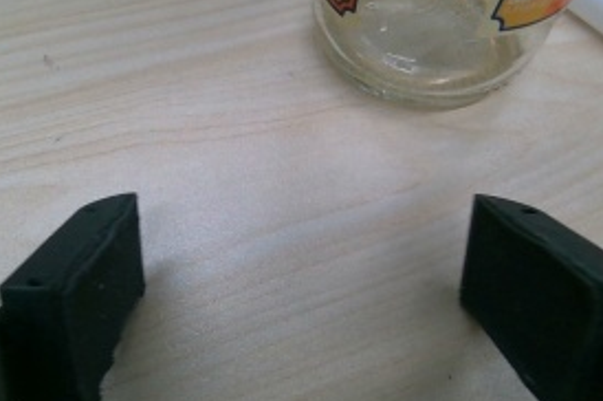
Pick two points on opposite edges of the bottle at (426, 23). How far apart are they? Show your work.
Physical size ≈ 5.4 cm
Endpoints: (318, 23), (551, 23)
Size in the image = 551 - 318 = 233 px
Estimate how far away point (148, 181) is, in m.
0.12
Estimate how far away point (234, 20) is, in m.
0.15
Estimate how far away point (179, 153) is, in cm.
12.2
